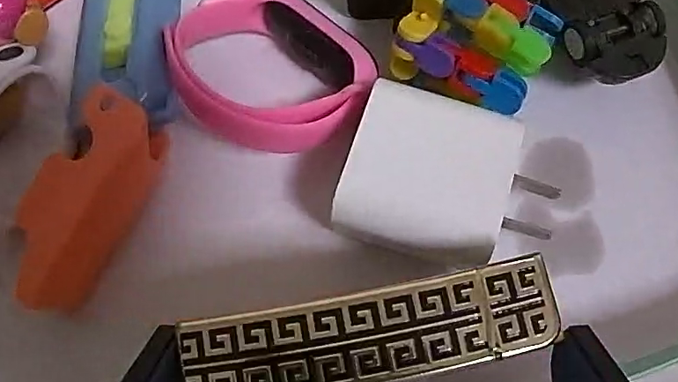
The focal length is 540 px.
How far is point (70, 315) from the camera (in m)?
0.154
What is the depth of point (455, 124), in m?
0.138
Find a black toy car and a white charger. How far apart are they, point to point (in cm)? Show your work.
Black toy car: at (614, 34), depth: about 15.1 cm
White charger: at (427, 182), depth: about 13.4 cm
Difference across the image: about 7.7 cm
Depth difference = 15.1 - 13.4 = 1.7 cm
Straight-line distance = sqrt(difference across the image^2 + depth difference^2) = sqrt(7.7^2 + 1.7^2) = 7.9 cm
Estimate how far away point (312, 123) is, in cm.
14.6
